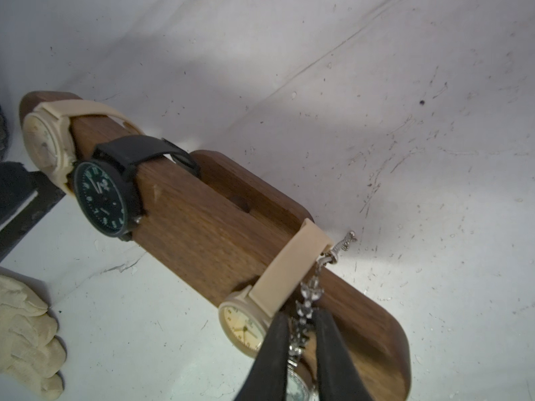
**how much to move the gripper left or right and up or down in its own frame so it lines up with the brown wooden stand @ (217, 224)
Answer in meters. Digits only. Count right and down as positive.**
-0.040, -0.029

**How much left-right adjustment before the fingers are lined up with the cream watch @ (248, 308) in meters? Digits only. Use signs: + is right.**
-0.022

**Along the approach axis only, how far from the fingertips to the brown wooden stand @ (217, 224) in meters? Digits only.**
0.027

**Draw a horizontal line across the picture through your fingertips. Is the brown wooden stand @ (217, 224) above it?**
yes

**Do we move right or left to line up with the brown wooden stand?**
left

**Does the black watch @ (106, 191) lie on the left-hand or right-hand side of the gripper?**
left

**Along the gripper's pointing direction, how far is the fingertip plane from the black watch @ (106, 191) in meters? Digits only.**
0.038

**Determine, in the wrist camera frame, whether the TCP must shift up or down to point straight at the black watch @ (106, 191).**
up

